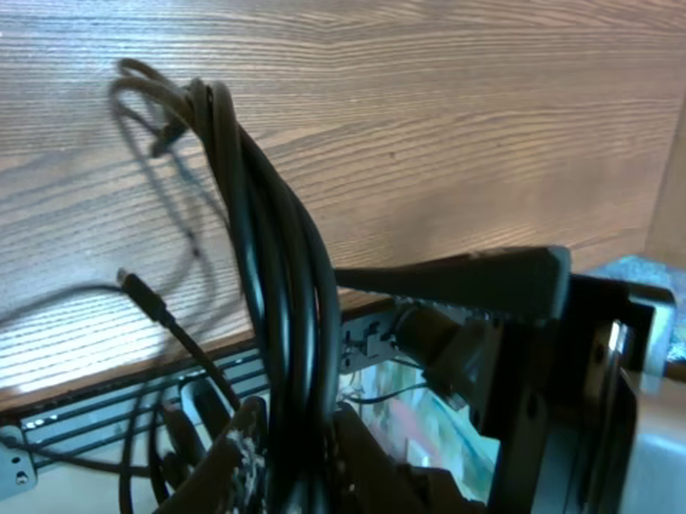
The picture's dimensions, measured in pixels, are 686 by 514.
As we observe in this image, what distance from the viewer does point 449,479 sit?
0.185 meters

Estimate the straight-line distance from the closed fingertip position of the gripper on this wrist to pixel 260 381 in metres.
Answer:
0.398

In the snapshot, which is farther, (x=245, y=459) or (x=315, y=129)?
(x=315, y=129)

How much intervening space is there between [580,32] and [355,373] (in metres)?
0.496

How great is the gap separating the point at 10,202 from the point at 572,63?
0.630 m

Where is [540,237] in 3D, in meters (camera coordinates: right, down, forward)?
(0.280, -0.028, 0.688)

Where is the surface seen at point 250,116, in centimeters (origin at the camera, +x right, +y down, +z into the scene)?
(-8.1, -12.2, 39.7)

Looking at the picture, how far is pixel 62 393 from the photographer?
385 mm

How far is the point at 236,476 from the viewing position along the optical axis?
0.214 ft

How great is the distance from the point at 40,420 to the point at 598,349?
41.2cm

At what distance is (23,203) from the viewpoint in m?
0.324

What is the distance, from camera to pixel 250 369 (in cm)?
46.3

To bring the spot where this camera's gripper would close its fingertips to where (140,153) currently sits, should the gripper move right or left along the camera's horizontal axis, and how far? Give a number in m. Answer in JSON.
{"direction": "left", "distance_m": 0.152}

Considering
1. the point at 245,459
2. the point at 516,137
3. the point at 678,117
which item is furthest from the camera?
the point at 678,117

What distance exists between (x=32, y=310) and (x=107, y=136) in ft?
0.501

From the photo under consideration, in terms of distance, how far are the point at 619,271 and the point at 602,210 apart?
232 millimetres

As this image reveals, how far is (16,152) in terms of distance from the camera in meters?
0.311

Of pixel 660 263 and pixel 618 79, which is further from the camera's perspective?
pixel 660 263

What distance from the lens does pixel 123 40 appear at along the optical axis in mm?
326

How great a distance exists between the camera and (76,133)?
328mm

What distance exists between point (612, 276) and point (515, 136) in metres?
0.497

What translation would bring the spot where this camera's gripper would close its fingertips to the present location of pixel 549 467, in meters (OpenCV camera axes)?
(0.067, 0.026, 0.041)

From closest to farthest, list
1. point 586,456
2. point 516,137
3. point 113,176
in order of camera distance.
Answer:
point 586,456 → point 113,176 → point 516,137

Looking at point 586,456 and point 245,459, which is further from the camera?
point 586,456

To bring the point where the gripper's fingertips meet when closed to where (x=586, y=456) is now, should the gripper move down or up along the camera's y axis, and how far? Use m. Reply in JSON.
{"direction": "down", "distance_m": 0.022}

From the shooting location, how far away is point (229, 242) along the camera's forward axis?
0.425 metres

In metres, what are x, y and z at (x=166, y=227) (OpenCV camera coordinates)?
(-0.152, -0.025, 0.388)
